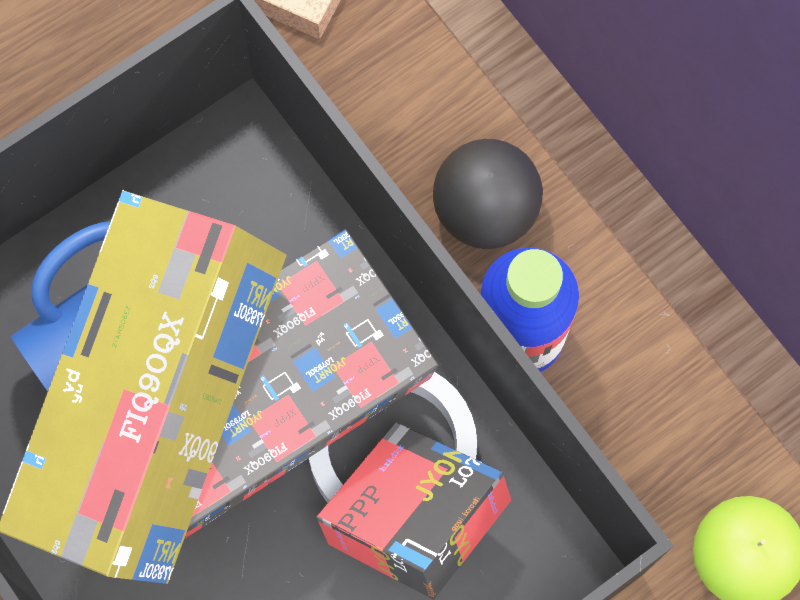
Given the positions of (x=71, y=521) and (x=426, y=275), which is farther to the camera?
(x=426, y=275)

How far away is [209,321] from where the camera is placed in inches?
36.16

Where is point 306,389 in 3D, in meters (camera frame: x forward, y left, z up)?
(0.992, 0.051, -0.049)

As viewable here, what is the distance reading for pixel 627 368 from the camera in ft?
3.60

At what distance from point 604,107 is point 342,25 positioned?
965 millimetres

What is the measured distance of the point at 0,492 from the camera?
107.2 centimetres

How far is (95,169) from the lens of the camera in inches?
43.69

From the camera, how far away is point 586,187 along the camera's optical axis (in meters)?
2.10

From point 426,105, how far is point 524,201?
0.12m

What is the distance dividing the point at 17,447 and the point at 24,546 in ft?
0.20

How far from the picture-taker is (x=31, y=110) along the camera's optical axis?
1.14 m

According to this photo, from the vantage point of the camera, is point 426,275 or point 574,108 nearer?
point 426,275

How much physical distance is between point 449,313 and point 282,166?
155mm

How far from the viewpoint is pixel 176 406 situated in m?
0.91

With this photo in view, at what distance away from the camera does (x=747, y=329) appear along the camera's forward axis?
205.9cm

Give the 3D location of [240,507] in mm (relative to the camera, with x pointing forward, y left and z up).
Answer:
(1070, 95, -123)

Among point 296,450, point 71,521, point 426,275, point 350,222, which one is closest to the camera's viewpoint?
point 71,521
